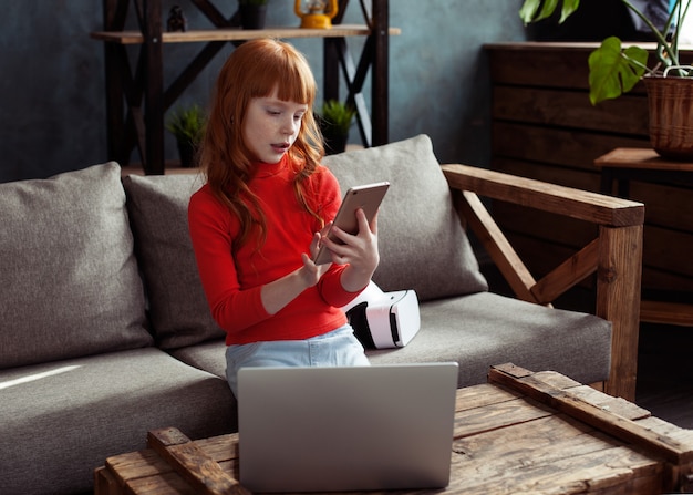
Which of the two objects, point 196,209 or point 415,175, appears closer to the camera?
point 196,209

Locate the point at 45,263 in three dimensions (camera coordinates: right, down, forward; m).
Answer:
(-0.66, 0.03, 2.24)

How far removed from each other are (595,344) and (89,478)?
124 cm

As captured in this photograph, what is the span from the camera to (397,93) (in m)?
4.29

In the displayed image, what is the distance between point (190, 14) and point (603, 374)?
6.62ft

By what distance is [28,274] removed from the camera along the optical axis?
2219 millimetres

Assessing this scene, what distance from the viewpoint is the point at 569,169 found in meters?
4.20

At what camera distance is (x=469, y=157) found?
453 centimetres

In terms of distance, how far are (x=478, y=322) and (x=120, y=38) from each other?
1.45m

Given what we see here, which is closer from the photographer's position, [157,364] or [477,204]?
[157,364]

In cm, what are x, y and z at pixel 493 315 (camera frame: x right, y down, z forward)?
(37, 17, 257)

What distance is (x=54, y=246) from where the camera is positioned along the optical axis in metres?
2.26

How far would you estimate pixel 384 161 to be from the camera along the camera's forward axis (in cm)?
277

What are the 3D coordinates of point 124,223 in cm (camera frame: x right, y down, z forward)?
(-53, -6, 240)

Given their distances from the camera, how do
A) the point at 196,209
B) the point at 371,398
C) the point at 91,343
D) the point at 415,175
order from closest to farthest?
the point at 371,398 → the point at 196,209 → the point at 91,343 → the point at 415,175

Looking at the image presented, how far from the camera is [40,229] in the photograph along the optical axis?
2.26m

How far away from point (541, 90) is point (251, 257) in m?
2.61

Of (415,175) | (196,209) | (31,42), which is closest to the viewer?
(196,209)

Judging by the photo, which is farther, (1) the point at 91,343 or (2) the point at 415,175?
(2) the point at 415,175

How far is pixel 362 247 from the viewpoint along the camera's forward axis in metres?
1.73

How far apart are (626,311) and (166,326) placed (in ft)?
3.71

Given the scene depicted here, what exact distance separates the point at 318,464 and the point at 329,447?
0.03 metres

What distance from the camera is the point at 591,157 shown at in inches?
161
